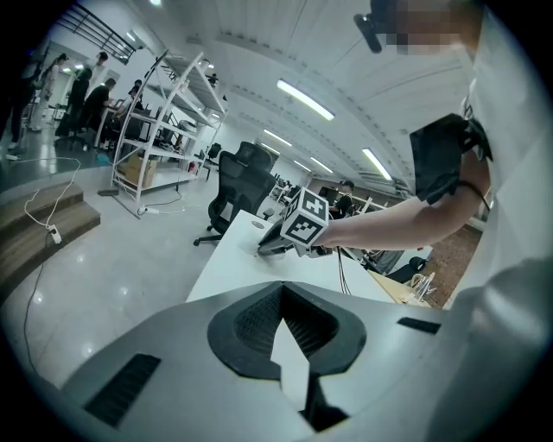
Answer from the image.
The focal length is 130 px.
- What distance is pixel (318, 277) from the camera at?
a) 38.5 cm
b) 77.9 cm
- a)
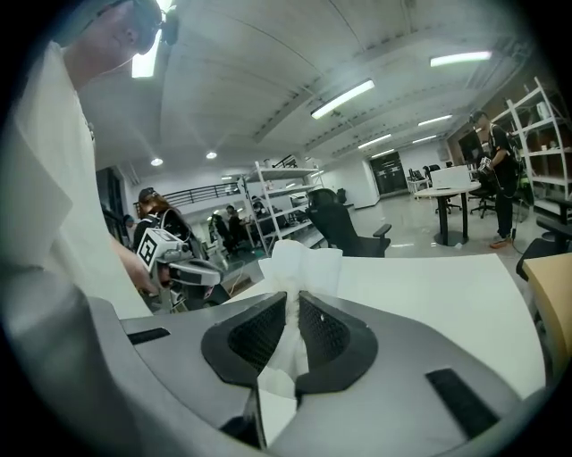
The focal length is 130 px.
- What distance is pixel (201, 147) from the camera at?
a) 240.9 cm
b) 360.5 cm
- a)
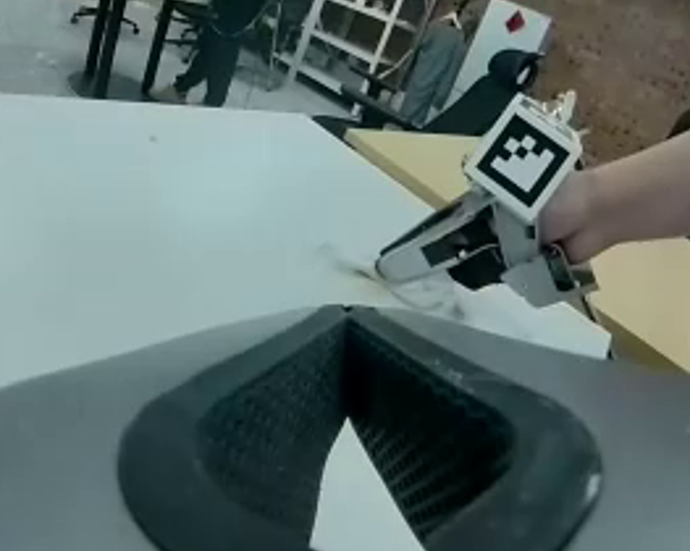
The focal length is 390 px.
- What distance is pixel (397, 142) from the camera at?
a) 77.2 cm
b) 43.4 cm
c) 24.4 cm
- a)
